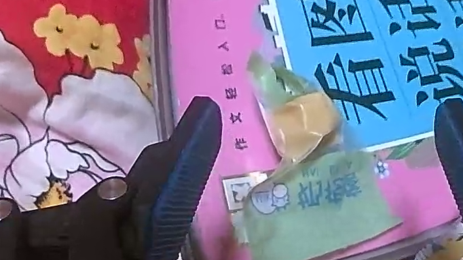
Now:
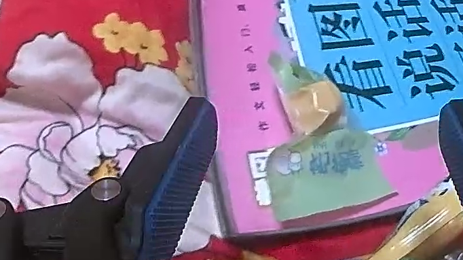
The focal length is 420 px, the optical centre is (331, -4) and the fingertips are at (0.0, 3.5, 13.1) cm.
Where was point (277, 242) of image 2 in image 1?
out of view
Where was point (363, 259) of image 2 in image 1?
out of view
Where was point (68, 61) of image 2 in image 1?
[7, 65]
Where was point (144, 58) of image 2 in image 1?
[94, 62]
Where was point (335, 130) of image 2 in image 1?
[329, 152]
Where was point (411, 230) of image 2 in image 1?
out of view
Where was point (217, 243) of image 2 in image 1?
out of view
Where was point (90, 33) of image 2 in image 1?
[31, 31]
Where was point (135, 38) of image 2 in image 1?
[84, 36]
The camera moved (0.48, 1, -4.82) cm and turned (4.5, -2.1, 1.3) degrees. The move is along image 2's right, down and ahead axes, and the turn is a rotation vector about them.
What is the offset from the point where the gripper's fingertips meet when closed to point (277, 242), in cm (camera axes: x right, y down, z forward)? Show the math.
Same point in image 1: out of view, so can't triangulate
Depth by eye ≈ 16.3 cm
Right of the camera ≈ -2.4 cm
Down from the camera ≈ 10.9 cm
From the fingertips = (right, down, depth) - fingertips = (-2.4, 10.9, 16.3) - (0.0, 3.5, 13.1) = (-2.4, 7.4, 3.2) cm
Between the fingers? no
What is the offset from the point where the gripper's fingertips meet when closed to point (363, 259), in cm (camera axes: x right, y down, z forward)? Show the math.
Same point in image 1: out of view, so can't triangulate
Depth by eye ≈ 17.0 cm
Right of the camera ≈ 1.5 cm
Down from the camera ≈ 12.4 cm
From the fingertips = (right, down, depth) - fingertips = (1.5, 12.4, 17.0) - (0.0, 3.5, 13.1) = (1.5, 8.9, 3.9) cm
Between the fingers? no
